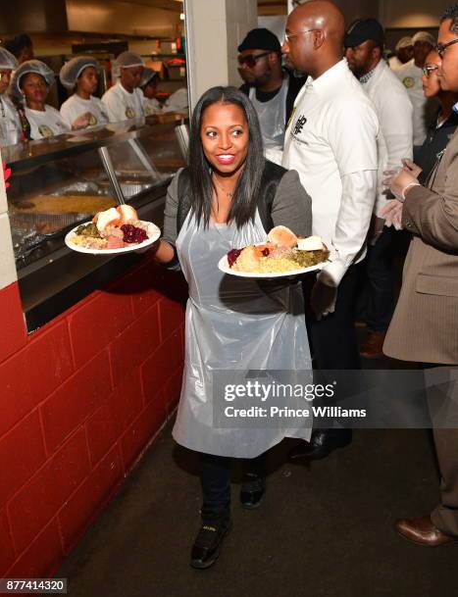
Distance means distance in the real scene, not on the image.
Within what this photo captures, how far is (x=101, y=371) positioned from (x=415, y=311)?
1163 mm

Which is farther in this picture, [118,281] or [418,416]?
[418,416]

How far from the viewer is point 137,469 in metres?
2.62

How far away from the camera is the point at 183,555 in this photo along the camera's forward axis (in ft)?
7.00

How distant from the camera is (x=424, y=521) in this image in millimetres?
2185

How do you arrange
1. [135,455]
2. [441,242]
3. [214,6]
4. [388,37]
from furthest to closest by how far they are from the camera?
[388,37] > [214,6] > [135,455] > [441,242]

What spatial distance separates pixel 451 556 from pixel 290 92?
264cm

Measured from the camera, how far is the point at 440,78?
1782 millimetres

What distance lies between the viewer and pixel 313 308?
248 centimetres

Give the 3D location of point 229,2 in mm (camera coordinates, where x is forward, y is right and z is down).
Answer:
(3533, 6, -1760)

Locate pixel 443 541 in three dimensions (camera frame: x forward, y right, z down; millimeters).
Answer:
(2136, 772, 875)

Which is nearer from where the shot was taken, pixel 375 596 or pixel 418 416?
pixel 375 596

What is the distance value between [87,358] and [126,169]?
141 centimetres

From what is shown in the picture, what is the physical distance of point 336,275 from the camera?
224cm

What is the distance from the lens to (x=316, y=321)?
2.53 meters

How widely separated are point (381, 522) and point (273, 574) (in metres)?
0.50

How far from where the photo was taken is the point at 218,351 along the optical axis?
6.49ft

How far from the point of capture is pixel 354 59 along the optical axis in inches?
140

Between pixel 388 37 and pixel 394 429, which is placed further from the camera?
pixel 388 37

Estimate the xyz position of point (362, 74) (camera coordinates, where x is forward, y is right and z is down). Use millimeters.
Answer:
(3523, 790, -1331)

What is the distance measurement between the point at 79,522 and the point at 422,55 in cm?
608

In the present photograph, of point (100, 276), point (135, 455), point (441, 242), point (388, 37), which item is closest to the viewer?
point (441, 242)

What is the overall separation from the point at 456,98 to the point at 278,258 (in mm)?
1549
